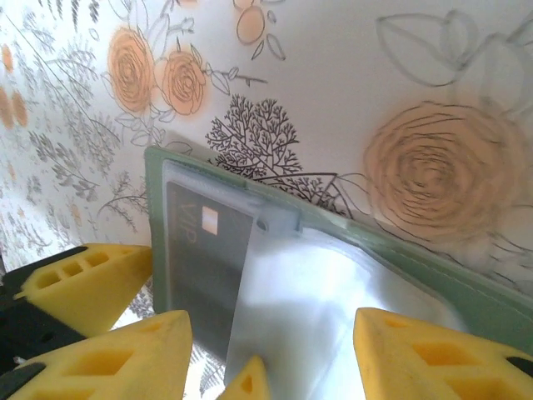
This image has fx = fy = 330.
Query: What advance is still needed to bring the fingertips level with the loose sleeve page at (x=316, y=308) (cm)? A rough figure will do.
Result: 2 centimeters.
Query: Is the loose sleeve page at (x=316, y=308) within 5 centimeters of the gripper's line of approach?
A. No
B. Yes
Result: B. Yes
